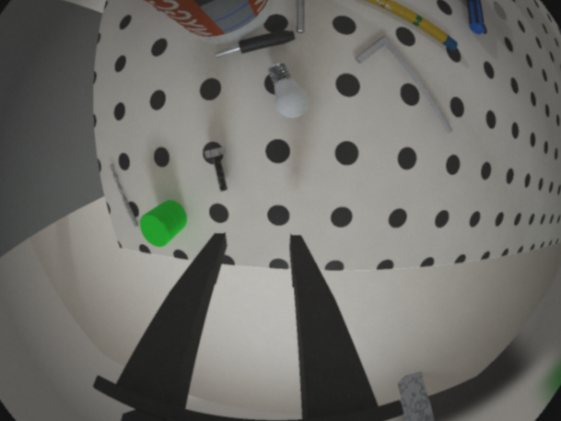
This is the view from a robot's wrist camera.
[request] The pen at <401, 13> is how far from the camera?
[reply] 0.080 m
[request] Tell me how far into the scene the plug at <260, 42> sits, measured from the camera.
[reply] 0.100 m
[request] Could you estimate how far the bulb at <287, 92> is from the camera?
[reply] 0.104 m
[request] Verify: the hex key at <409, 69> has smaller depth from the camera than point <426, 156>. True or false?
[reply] true
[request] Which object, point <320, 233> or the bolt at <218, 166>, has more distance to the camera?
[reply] point <320, 233>
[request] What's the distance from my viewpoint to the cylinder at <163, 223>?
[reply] 0.131 m
